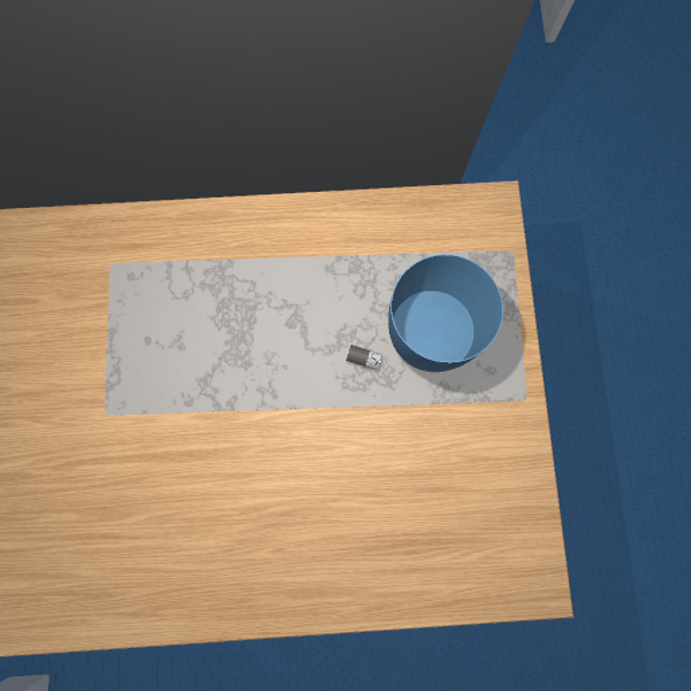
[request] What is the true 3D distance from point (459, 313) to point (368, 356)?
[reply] 16.6cm.
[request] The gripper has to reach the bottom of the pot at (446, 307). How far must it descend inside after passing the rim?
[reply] 12.3cm.
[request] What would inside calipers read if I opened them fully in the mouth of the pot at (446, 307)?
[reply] 15.1cm.
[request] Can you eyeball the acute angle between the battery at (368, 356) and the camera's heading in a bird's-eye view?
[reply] 76 deg.
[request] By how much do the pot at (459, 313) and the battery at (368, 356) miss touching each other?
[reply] 2.2cm.
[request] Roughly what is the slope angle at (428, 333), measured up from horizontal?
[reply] 0 deg.
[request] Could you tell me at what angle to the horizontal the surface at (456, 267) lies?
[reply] 88 deg.
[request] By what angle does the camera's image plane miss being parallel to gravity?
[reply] 77 deg.
